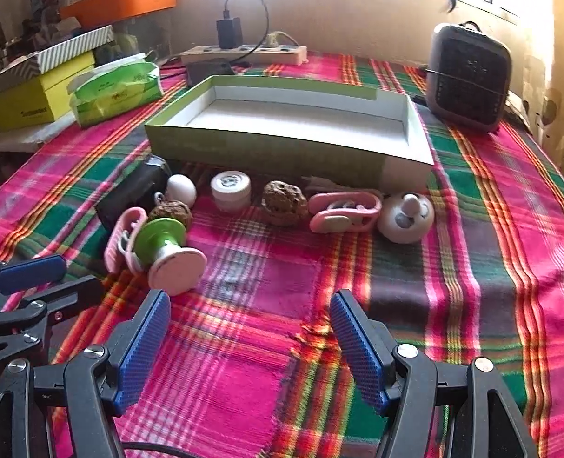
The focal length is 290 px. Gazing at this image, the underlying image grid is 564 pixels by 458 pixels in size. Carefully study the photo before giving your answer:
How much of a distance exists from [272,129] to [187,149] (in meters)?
0.09

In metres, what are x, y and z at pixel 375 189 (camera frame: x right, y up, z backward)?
(0.069, 0.028, -0.201)

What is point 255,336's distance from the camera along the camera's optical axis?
5.42 inches

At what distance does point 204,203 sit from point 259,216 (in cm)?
4.4

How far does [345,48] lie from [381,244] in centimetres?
57.7

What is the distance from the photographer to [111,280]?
15.6cm

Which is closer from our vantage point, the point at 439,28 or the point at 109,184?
the point at 109,184

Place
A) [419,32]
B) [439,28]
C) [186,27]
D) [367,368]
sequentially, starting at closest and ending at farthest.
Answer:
[367,368]
[439,28]
[419,32]
[186,27]

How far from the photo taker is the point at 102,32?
374 mm

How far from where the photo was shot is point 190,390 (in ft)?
0.38

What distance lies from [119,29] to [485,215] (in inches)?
27.88

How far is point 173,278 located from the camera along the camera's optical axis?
5.54 inches

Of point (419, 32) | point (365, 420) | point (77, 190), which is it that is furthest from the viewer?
point (419, 32)

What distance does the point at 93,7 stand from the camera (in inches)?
14.81

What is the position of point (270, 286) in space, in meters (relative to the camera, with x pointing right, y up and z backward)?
(-0.006, -0.032, -0.159)

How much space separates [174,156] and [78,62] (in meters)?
0.38

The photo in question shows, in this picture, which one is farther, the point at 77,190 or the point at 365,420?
the point at 77,190

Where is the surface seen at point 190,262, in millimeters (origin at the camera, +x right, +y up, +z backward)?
(-47, -18, -142)

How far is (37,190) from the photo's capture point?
222mm

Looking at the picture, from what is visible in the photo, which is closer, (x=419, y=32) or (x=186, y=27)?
(x=419, y=32)

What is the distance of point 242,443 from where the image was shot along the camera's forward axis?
10.0 cm

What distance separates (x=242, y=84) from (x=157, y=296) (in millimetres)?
296

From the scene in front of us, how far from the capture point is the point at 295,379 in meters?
0.12
